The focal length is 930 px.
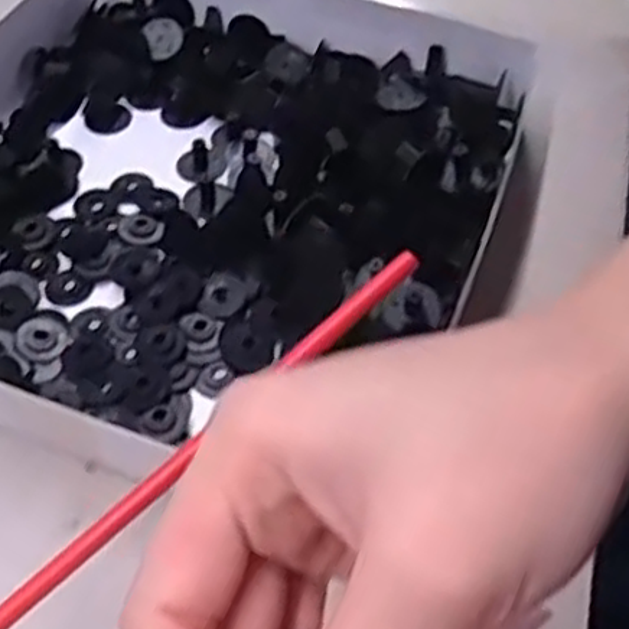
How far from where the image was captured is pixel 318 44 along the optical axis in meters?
0.39

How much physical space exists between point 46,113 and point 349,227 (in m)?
0.14

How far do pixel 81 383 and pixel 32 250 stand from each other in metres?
0.06

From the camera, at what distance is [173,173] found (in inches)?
14.30

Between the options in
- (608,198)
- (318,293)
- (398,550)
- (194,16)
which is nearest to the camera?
(398,550)

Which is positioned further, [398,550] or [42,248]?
[42,248]

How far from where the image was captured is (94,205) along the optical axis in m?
0.35

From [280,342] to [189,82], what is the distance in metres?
0.13

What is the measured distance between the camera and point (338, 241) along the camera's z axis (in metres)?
0.33

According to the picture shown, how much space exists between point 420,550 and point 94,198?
24.8 cm

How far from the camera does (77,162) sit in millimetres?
372

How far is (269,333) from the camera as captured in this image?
315 mm

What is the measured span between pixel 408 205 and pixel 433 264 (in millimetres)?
24

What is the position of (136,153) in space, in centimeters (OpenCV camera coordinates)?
(-7.3, -6.6, 37.5)

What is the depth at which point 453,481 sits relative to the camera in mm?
150

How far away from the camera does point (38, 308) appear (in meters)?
0.32

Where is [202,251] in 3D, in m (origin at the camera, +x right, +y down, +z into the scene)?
(-0.040, -0.023, 0.334)

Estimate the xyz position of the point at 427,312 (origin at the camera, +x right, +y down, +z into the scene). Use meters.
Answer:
(0.037, -0.001, 0.313)

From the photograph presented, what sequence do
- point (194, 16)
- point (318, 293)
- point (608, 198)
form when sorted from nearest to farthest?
point (318, 293)
point (608, 198)
point (194, 16)

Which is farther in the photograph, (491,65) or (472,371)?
(491,65)

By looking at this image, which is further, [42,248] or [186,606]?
[42,248]

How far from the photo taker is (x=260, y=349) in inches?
12.19

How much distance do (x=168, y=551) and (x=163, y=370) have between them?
0.14m
